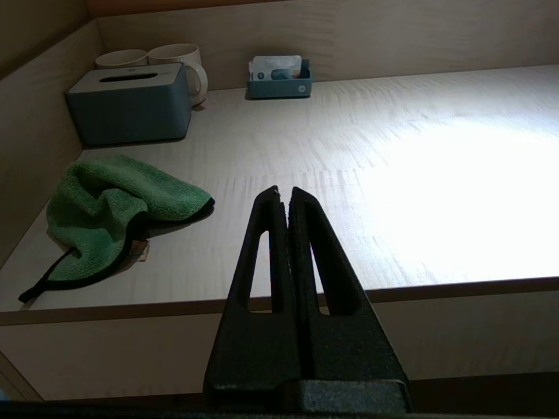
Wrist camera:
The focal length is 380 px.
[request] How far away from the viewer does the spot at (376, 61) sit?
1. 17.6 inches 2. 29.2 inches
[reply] 2
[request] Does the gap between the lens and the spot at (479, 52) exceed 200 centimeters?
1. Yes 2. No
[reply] 2
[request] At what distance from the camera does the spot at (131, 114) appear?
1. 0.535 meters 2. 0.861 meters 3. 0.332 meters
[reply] 1
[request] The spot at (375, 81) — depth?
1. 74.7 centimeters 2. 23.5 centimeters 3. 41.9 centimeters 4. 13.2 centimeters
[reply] 1
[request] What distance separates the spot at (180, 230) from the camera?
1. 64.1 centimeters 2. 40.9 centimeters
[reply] 2
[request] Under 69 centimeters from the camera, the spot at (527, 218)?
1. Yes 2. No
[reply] 1
